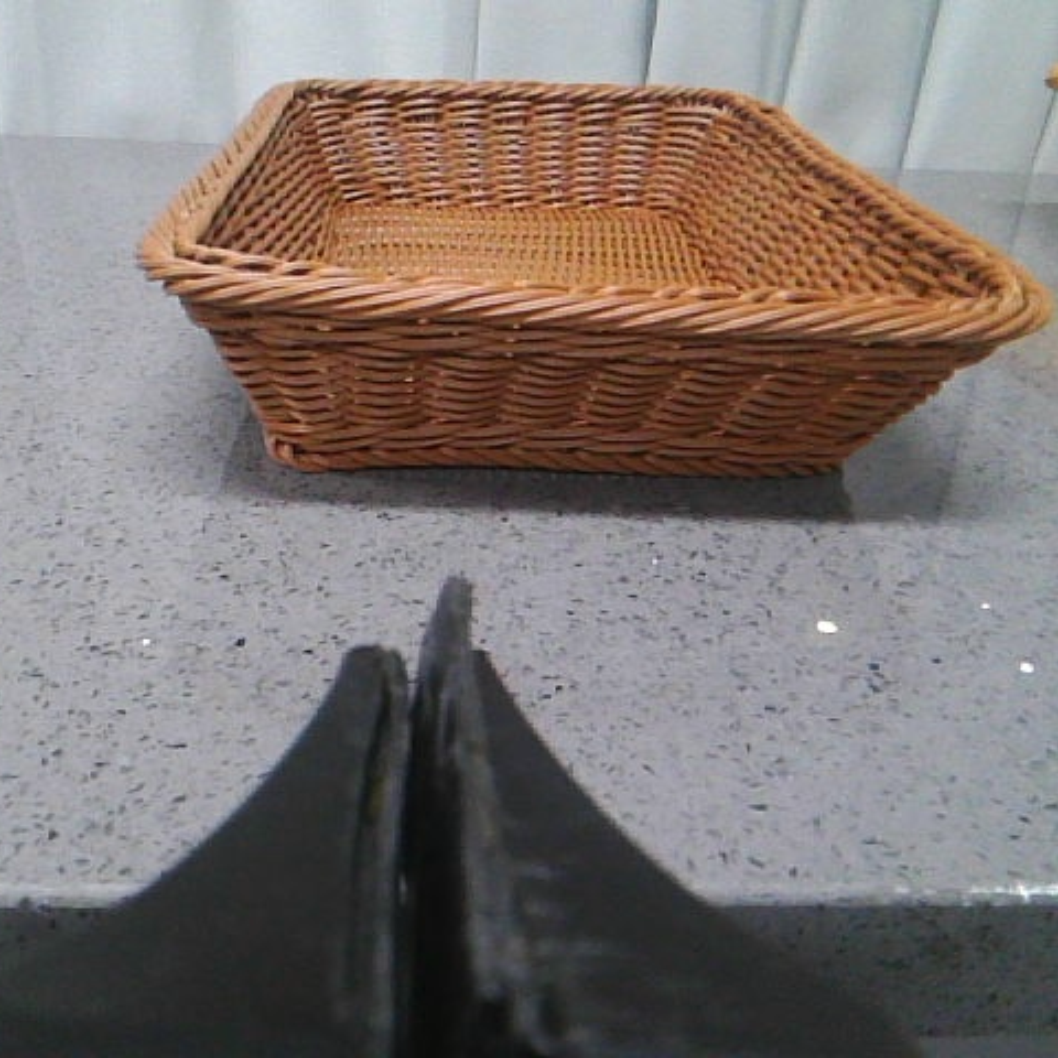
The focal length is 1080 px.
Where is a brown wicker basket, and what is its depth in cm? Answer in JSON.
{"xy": [580, 309], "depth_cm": 26.6}
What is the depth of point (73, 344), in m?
0.41
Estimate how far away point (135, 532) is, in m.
0.29
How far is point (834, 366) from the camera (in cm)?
28.4
